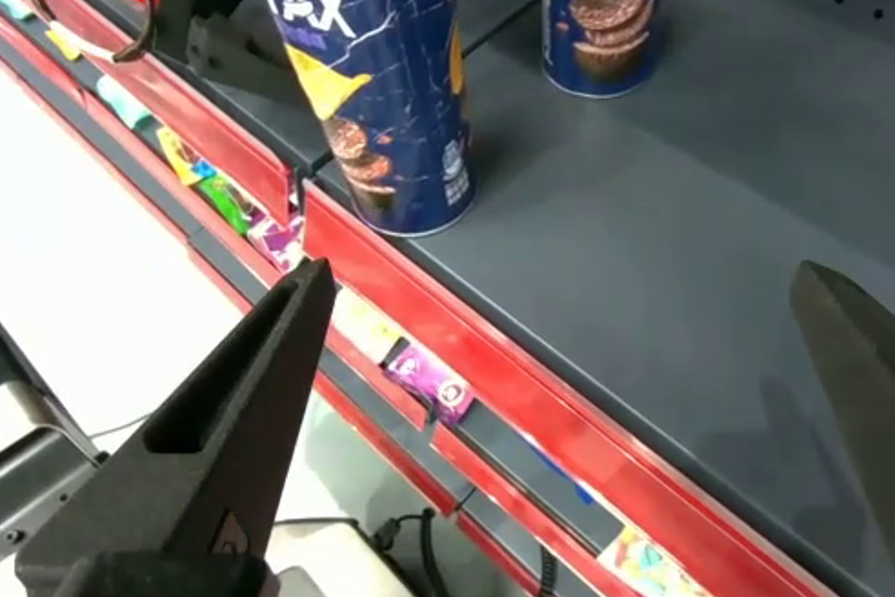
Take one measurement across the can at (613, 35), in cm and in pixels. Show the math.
Actual size ~ 6.3 cm
Endpoints: (543, 35), (659, 35)
Size in pixels = 659 - 543 = 116 px
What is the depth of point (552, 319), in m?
0.269
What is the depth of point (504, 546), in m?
0.993
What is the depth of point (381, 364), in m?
0.727
